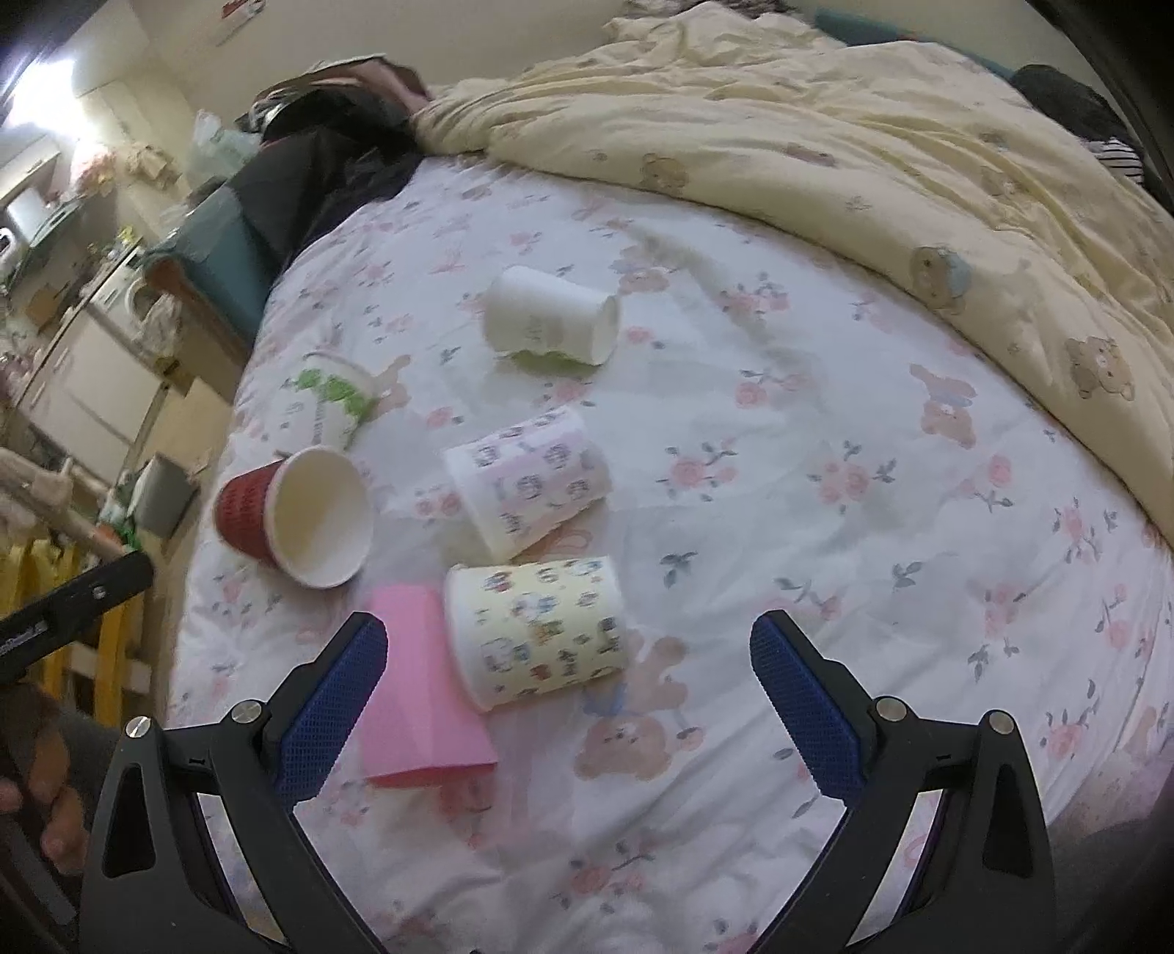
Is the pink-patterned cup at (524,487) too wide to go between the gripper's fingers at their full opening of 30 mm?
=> Yes.
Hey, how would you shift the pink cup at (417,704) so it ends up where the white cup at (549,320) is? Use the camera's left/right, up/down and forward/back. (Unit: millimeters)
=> 52 mm to the right, 203 mm up and 117 mm forward.
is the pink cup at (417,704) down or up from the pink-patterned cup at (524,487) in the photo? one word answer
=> Down.
